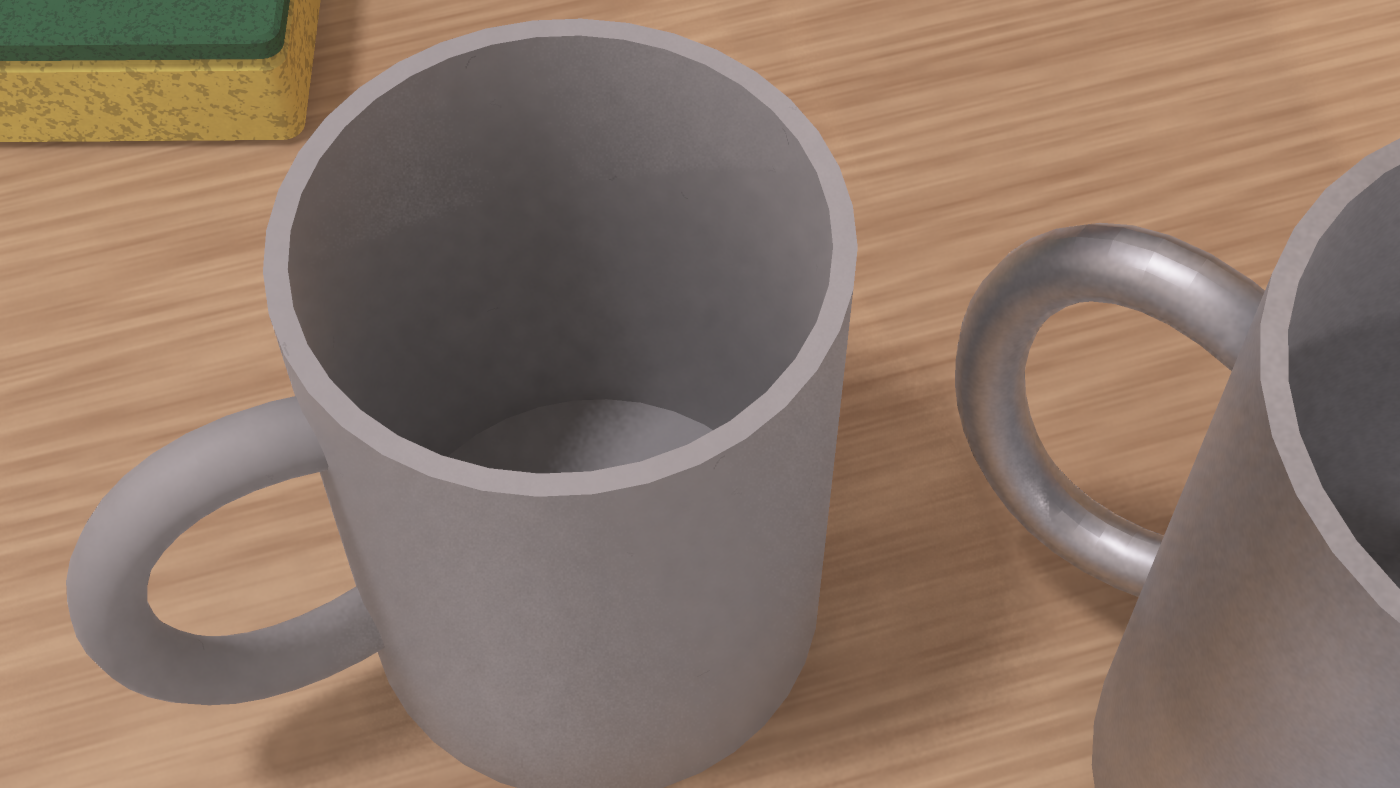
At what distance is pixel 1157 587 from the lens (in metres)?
0.265

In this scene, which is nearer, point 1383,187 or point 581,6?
point 1383,187

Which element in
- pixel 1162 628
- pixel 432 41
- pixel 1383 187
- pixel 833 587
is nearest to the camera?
pixel 1383 187

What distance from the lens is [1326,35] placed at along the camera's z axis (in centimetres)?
38.7

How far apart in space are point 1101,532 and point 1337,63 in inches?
5.44

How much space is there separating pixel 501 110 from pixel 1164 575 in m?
0.109

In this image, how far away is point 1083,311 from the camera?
35.2cm

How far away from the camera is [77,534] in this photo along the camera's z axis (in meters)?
0.329

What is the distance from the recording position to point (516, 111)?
0.897ft

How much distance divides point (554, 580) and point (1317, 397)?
0.112 metres

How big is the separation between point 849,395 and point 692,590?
9.7 centimetres

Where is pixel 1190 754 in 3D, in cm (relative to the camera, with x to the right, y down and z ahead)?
(6.3, 4.6, 25.7)

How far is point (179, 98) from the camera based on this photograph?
1.184ft

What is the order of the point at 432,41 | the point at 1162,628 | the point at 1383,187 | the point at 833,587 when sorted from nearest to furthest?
the point at 1383,187
the point at 1162,628
the point at 833,587
the point at 432,41

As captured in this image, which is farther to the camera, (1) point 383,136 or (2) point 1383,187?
(1) point 383,136

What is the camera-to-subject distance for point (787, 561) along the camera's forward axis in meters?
0.269

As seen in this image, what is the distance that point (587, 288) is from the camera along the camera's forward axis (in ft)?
1.018

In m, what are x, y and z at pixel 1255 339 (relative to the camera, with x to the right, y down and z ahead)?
(0.061, -0.006, 0.220)

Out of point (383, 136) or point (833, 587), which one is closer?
point (383, 136)

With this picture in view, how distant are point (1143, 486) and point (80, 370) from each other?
0.183m

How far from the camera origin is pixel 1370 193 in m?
0.231

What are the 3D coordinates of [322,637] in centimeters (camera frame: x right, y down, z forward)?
(-5.5, 3.5, 28.9)

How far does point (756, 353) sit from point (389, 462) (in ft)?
0.291
